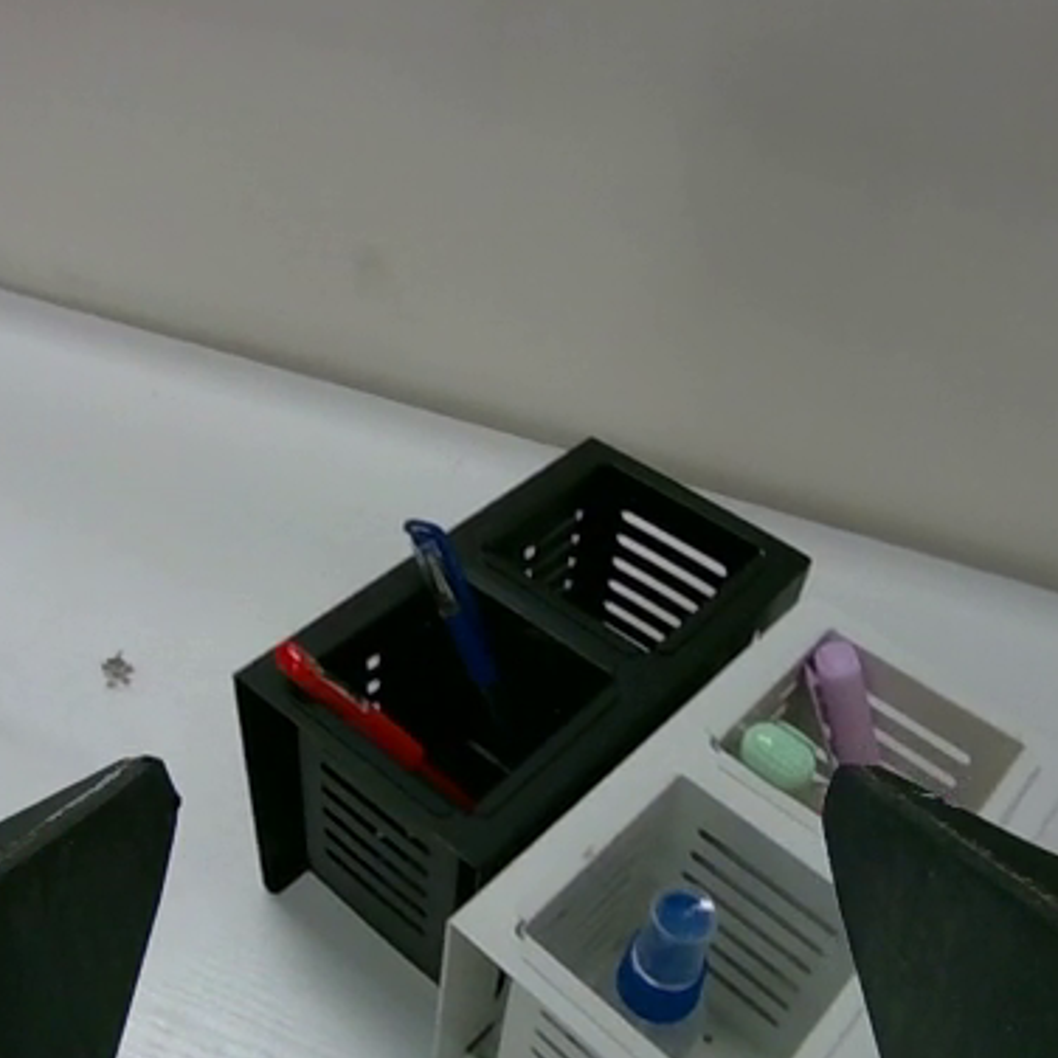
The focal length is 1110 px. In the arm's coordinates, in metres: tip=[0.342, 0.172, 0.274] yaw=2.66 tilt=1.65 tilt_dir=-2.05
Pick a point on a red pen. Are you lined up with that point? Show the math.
Red pen: pixel (305, 671)
Where the gripper would land if it went straight down: below the image
Error right in the image ≈ -0.050 m
Error up in the image ≈ 0.143 m
Image right, in the arm's axes = (cos(yaw), sin(yaw)) = (cos(2.66), sin(2.66)) = (-0.886, 0.463)
Image up, in the arm's axes = (-sin(yaw), cos(yaw)) = (-0.463, -0.886)
Move = error right × image right + error up × image up = -0.050 × (-0.886, 0.463) + 0.143 × (-0.463, -0.886) = (-0.022, -0.150) m
New position = tip + move = (0.342, 0.172) + (-0.022, -0.150) = (0.320, 0.022) m
Length of the move = √((-0.022)² + (-0.150)²) = 0.152 m
Lined up (within 0.02 m)? 0.152 ≥ 0.02, so no
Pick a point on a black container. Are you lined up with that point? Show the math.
Black container: pixel (623, 586)
Where the gripper would land if it went straight down: below the image
Error right in the image ≈ 0.066 m
Error up in the image ≈ 0.259 m
Image right, in the arm's axes = (cos(yaw), sin(yaw)) = (cos(2.66), sin(2.66)) = (-0.886, 0.463)
Image up, in the arm's axes = (-sin(yaw), cos(yaw)) = (-0.463, -0.886)
Move = error right × image right + error up × image up = 0.066 × (-0.886, 0.463) + 0.259 × (-0.463, -0.886) = (-0.178, -0.199) m
New position = tip + move = (0.342, 0.172) + (-0.178, -0.199) = (0.164, -0.027) m
Length of the move = √((-0.178)² + (-0.199)²) = 0.267 m
Lined up (within 0.02 m)? 0.267 ≥ 0.02, so no
